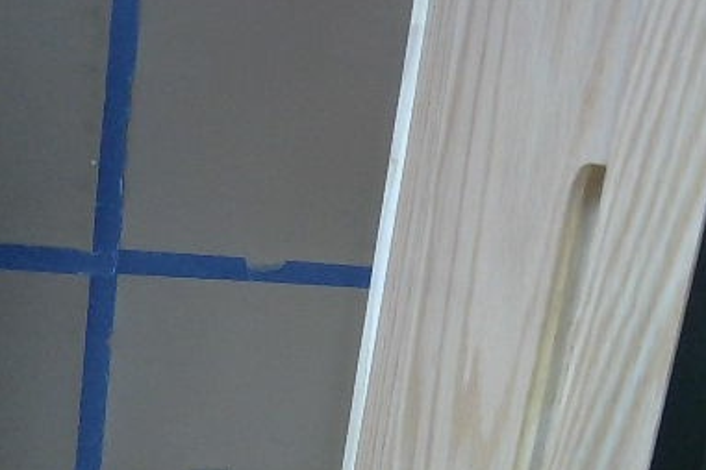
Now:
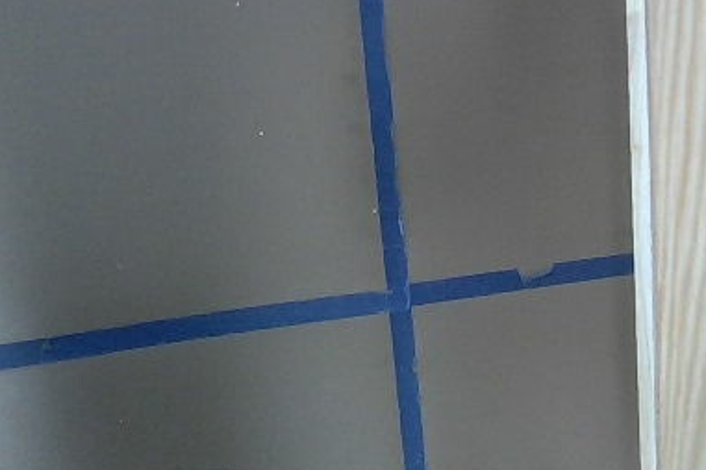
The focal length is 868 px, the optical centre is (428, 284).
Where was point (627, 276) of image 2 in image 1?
[361, 290]
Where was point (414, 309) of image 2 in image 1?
[119, 278]
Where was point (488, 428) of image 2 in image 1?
[181, 418]
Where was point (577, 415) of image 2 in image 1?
[281, 421]
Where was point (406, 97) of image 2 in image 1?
[154, 49]
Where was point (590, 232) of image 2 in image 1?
[331, 236]
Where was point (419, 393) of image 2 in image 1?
[110, 368]
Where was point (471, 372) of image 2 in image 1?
[173, 357]
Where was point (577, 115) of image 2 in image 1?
[339, 114]
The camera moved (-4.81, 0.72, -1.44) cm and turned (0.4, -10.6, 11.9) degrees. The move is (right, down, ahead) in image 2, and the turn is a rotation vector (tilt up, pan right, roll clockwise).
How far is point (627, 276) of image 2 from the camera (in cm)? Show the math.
In image 1: (361, 290)
Lens distortion: small
With the camera's turn undone = (361, 290) rotated by (-0.4, 10.6, -11.9) degrees = (524, 293)
Disparity in x = 524 - 627 = -103 px
Pixels from centre = 524 - 428 = 96 px
Depth = (focal length · move right - pixels from centre · move ahead) / disparity = (868 · (-4.81) - 96 · (-1.44)) / (-103) = (-4175.08 - (-138.24)) / (-103) = -4036.84 / (-103) = 39.2 cm
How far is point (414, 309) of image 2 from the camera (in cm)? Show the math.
In image 1: (119, 278)
Lens distortion: small
With the camera's turn undone = (119, 278) rotated by (-0.4, 10.6, -11.9) degrees = (295, 329)
Disparity in x = 295 - 414 = -119 px
Pixels from centre = 295 - 428 = -133 px
Depth = (focal length · move right - pixels from centre · move ahead) / disparity = (868 · (-4.81) - (-133) · (-1.44)) / (-119) = (-4175.08 - 191.52) / (-119) = -4366.6 / (-119) = 36.7 cm
